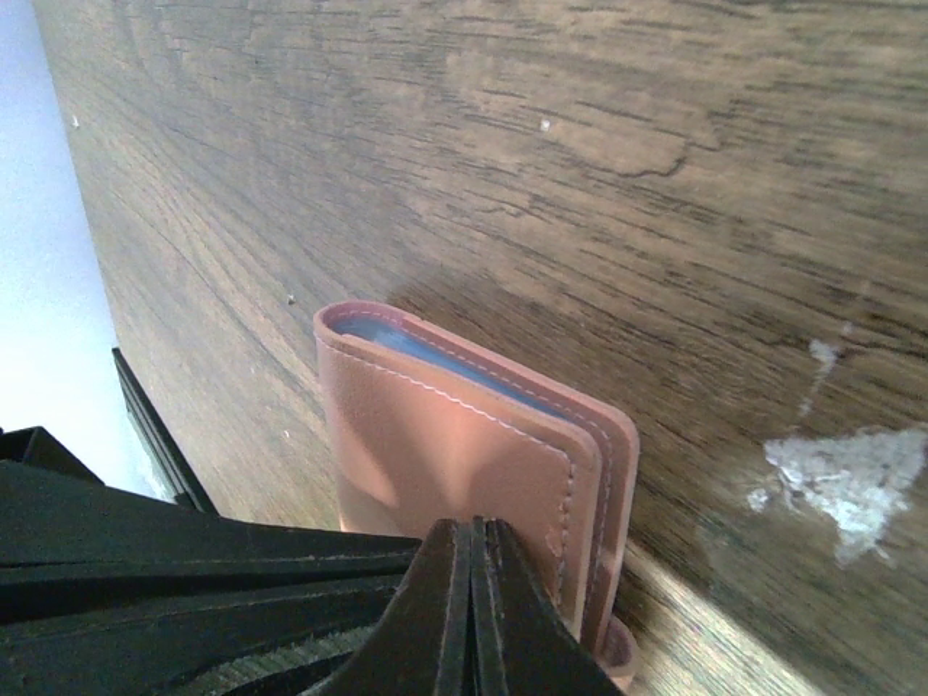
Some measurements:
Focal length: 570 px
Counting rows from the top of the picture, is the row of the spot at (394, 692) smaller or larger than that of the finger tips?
larger
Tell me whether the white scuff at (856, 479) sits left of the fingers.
no
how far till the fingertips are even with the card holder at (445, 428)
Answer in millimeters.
8
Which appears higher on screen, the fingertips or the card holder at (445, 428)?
the card holder at (445, 428)
